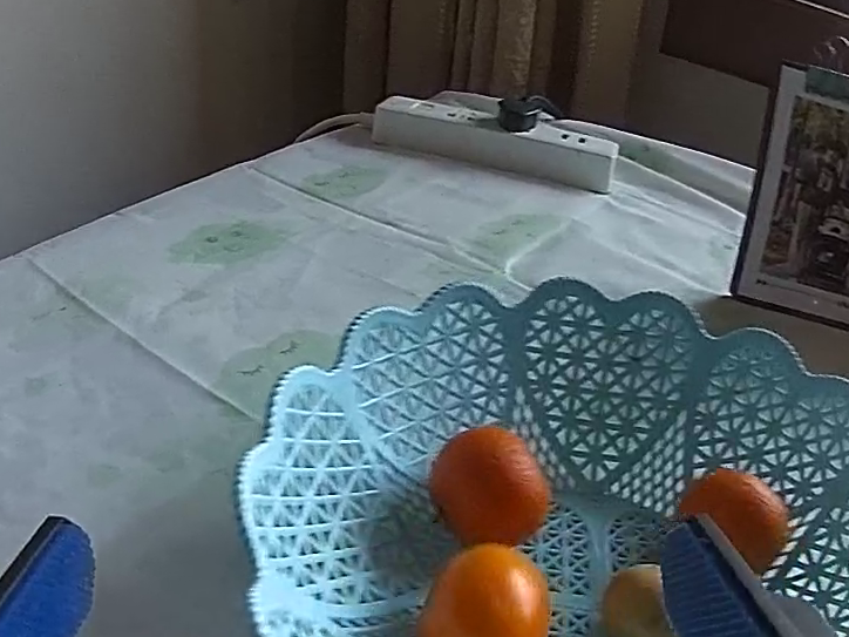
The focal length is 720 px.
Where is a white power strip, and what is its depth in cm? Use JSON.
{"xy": [564, 156], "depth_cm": 50.1}
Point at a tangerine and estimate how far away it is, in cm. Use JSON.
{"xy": [486, 611], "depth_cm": 16.3}
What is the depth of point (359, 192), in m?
0.46
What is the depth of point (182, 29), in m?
0.72
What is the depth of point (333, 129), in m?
0.58
